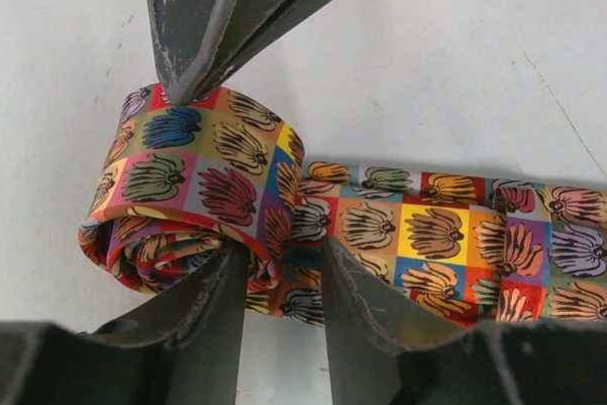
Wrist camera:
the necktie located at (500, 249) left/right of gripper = right
